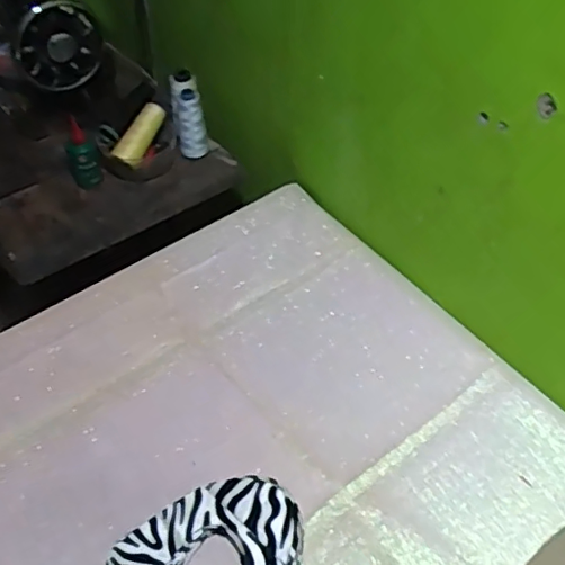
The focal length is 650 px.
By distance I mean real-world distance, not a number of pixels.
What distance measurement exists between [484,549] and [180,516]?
0.314m

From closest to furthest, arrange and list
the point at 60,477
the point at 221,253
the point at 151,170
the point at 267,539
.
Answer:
the point at 267,539 < the point at 60,477 < the point at 221,253 < the point at 151,170

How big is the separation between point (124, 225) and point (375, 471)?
511 millimetres

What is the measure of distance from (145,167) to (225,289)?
284 millimetres

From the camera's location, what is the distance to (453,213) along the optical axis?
778 mm

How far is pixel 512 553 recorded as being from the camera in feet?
2.186

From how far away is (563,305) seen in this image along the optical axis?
0.682 metres

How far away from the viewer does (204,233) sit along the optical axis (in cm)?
96.5

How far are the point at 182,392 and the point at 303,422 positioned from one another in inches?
5.93

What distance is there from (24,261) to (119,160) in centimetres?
21.5

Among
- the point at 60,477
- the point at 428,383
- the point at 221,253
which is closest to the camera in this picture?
the point at 60,477

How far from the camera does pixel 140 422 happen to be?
2.511 feet

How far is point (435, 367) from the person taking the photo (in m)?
0.809

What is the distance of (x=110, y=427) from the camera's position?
0.762 meters

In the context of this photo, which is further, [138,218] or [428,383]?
[138,218]

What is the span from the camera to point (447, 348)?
2.704 ft

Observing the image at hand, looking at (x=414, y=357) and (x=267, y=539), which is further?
(x=414, y=357)

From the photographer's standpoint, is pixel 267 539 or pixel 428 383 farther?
pixel 428 383

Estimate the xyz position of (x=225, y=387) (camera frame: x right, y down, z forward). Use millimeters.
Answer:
(-69, 128, 797)

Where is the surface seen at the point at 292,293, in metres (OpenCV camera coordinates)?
(0.013, 0.015, 0.896)

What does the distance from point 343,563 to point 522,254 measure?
0.371 meters

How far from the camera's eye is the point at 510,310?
733 millimetres

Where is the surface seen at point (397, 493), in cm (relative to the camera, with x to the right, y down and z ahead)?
(12.6, 22.9, 70.6)
